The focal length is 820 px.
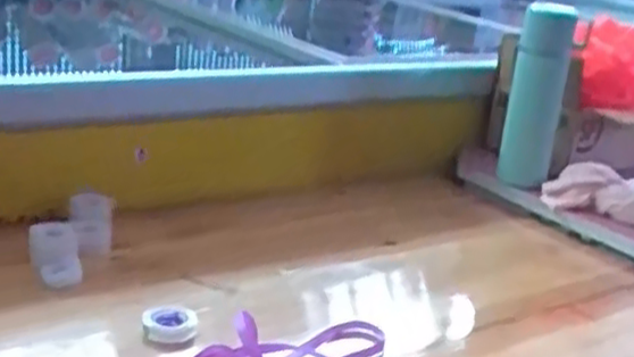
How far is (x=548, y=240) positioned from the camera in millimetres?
1038

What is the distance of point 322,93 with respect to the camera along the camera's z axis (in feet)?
3.603

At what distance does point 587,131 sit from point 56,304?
0.786m

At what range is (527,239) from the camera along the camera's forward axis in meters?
1.034

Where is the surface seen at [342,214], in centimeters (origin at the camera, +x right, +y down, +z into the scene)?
(3.0, 4.3, 98.3)

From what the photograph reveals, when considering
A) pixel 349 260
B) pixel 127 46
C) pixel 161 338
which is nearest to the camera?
pixel 161 338

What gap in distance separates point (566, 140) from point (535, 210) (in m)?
0.128

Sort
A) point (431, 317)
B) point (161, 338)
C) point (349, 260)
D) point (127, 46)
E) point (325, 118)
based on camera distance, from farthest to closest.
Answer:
point (127, 46) → point (325, 118) → point (349, 260) → point (431, 317) → point (161, 338)

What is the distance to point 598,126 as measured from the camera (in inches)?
46.97

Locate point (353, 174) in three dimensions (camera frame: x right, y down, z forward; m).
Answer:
(0.056, -0.006, 1.245)

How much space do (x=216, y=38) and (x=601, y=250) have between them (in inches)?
67.63

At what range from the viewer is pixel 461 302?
0.851m

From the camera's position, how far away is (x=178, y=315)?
71.7 centimetres

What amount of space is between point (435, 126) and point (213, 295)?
56.6 centimetres

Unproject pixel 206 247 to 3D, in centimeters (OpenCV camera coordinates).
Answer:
(-11.6, 7.2, 85.9)

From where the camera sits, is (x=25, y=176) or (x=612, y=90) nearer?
(x=25, y=176)

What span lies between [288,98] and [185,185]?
174 millimetres

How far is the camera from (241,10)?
2.821 metres

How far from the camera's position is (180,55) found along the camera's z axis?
8.262ft

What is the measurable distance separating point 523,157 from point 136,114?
0.538 metres

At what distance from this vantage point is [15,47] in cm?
218.2

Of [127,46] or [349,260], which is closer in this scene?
[349,260]

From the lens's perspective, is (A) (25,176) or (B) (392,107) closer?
(A) (25,176)
